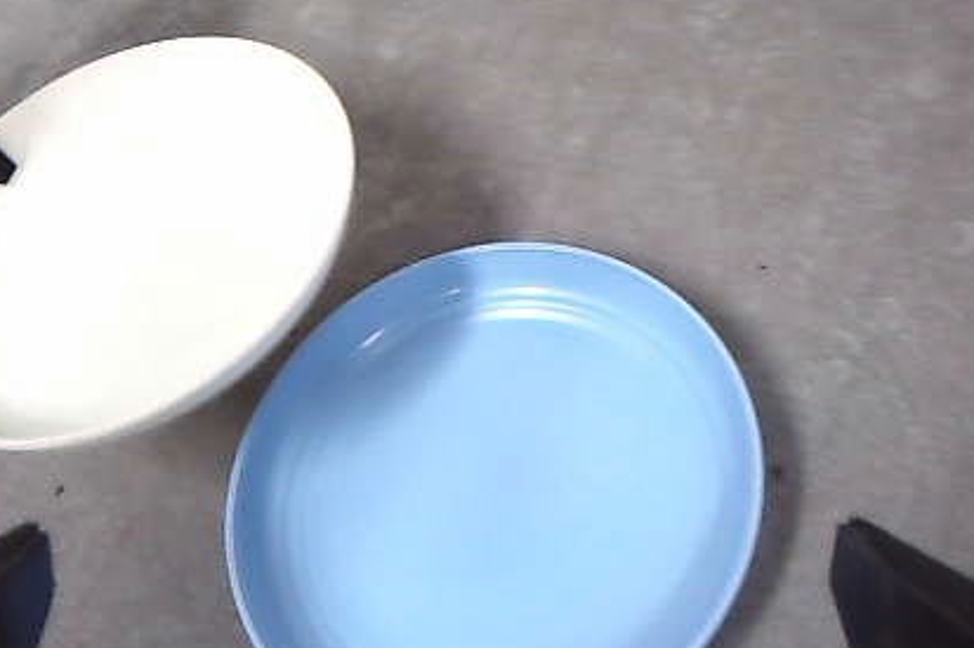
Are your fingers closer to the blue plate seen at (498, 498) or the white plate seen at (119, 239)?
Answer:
The blue plate is nearer.
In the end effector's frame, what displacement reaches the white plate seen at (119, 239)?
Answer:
Move the gripper 13.6 cm left, 6.6 cm down and 32.3 cm forward.
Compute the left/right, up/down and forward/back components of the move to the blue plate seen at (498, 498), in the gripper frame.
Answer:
The hand-frame displacement from the fingertips to the blue plate seen at (498, 498) is 2.1 cm right, 14.0 cm down and 23.8 cm forward.
